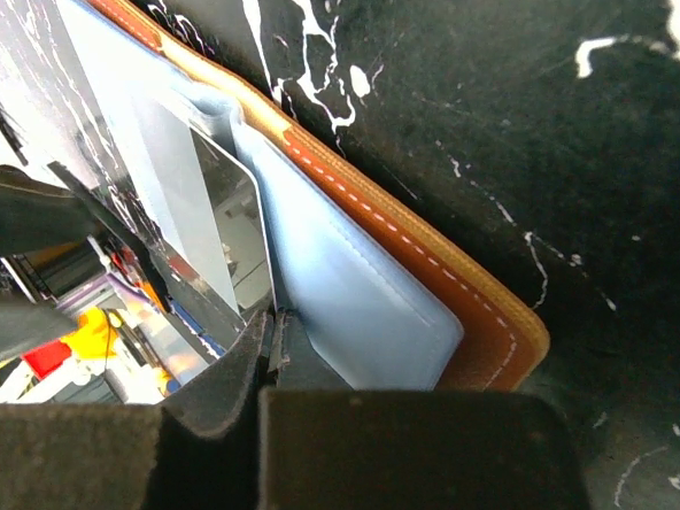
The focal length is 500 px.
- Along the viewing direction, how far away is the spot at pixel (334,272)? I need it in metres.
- 0.10 m
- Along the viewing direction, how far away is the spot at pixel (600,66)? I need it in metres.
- 0.05 m
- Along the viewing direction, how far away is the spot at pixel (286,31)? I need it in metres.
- 0.08 m
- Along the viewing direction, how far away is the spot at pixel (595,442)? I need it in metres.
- 0.08 m
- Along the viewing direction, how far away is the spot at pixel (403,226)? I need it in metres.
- 0.08 m
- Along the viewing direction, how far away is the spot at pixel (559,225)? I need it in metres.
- 0.07 m
